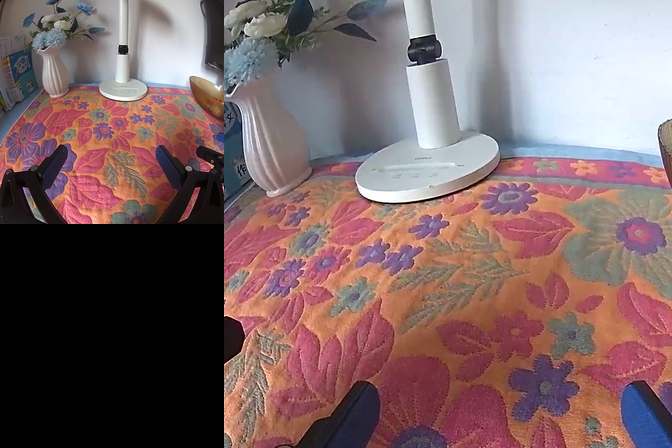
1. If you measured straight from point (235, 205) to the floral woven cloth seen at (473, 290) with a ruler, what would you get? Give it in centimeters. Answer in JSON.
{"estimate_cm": 41.0}
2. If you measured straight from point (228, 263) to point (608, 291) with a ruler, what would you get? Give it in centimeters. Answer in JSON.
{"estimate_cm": 34.6}
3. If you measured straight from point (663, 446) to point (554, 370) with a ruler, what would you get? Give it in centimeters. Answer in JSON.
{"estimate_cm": 8.4}
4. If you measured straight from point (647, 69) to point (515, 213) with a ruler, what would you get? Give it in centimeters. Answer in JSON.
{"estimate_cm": 25.7}
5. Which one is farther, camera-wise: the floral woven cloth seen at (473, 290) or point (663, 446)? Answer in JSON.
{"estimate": "floral woven cloth seen at (473, 290)"}
